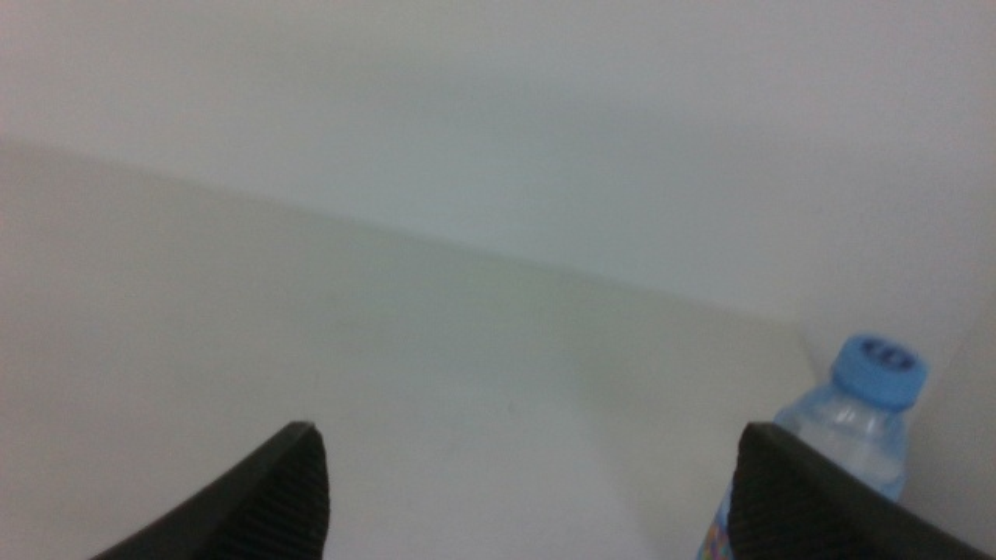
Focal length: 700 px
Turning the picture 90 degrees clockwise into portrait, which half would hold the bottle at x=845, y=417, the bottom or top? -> bottom
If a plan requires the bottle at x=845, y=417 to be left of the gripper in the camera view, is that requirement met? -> no
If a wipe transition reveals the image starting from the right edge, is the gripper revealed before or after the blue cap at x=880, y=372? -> after
